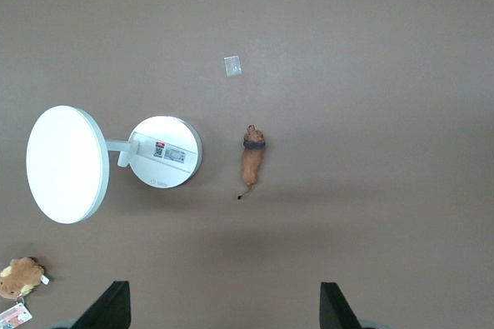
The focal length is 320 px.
What's the straight-line gap from fingertip to the small pale scrap at (233, 64)?
1: 430 mm
2: 232 mm
1

